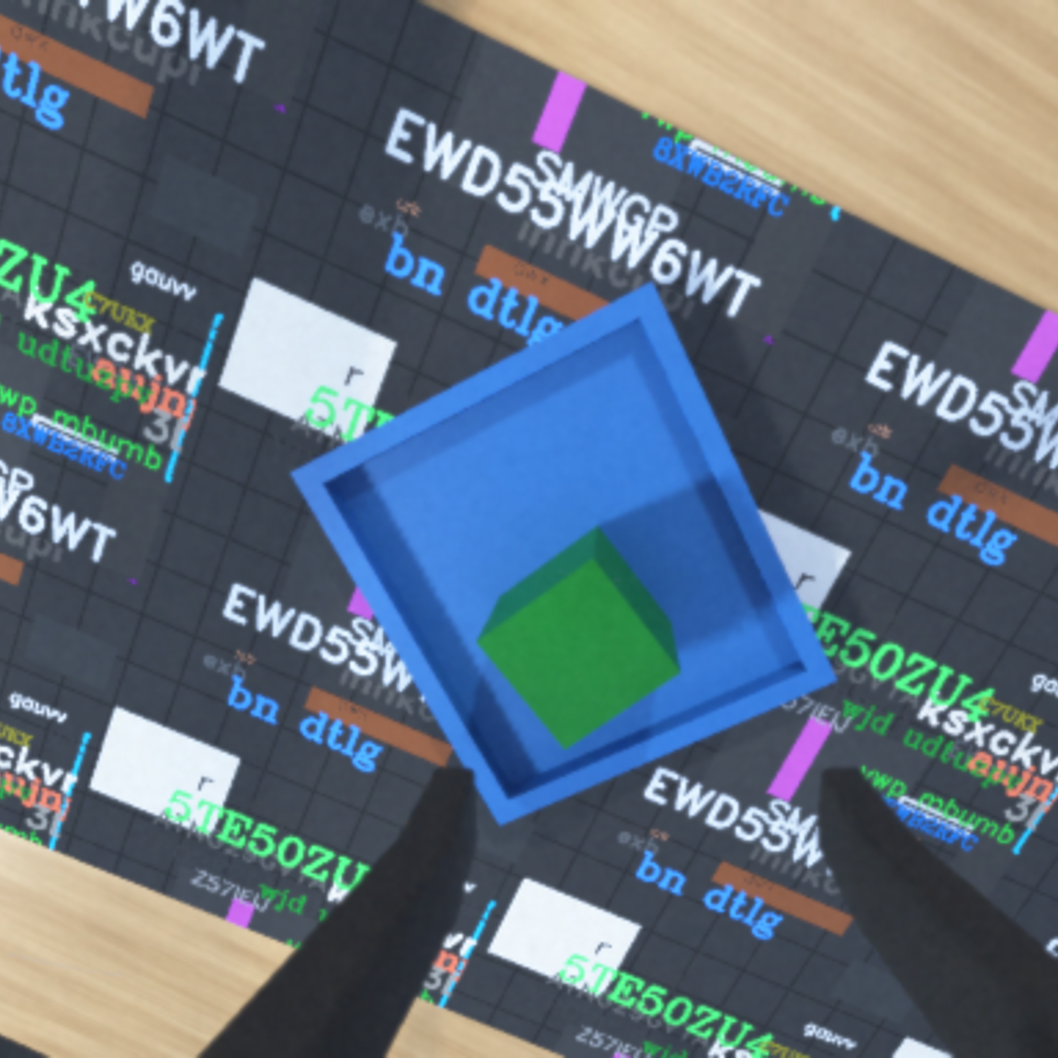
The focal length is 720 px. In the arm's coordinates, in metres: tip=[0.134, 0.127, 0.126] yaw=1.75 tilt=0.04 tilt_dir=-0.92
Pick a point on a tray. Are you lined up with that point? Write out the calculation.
Tray: at (530, 497)
Where the gripper would land: (640, 698)
Gap right in the image ≈ -0.033 m
Gap up in the image ≈ 0.047 m
Image right, in the arm's axes = (cos(yaw), sin(yaw)) = (cos(1.75), sin(1.75)) = (-0.178, 0.984)
Image up, in the arm's axes = (-sin(yaw), cos(yaw)) = (-0.984, -0.178)
Move = gap right · image right + gap up · image up = -0.033 · (-0.178, 0.984) + 0.047 · (-0.984, -0.178) = (-0.040, -0.041) m
New position = tip + move = (0.134, 0.127) + (-0.040, -0.041) = (0.094, 0.086) m
Distance to move = √((-0.040)² + (-0.041)²) = 0.057 m
Lined up (within 0.02 m)? 0.057 ≥ 0.02, so no
